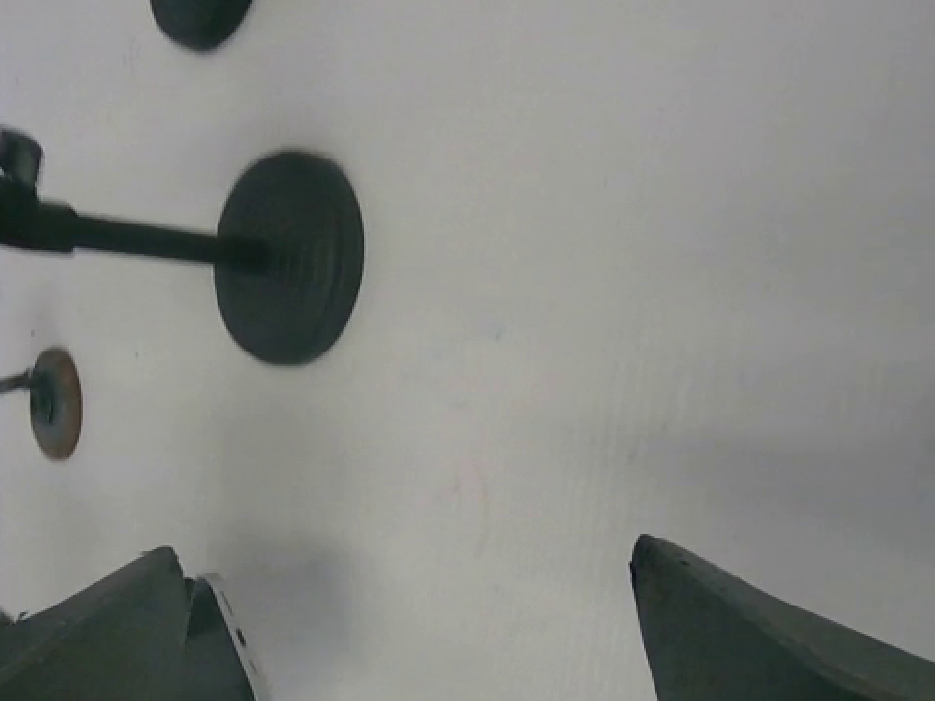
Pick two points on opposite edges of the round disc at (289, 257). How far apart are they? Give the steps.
True span ≈ 10.7 cm
Opposite edges: (289, 152), (289, 363)
Span in pixels = 363 - 152 = 211 px
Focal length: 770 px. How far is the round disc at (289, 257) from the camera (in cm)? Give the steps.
Depth = focal length · true span / span in pixels = 770 · 10.7 / 211 = 39.0 cm
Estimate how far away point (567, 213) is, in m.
0.292
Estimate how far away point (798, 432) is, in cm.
23.9
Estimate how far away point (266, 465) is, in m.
0.437
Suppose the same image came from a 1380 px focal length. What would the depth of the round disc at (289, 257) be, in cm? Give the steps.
Depth = focal length · true span / span in pixels = 1380 · 10.7 / 211 = 70.0 cm
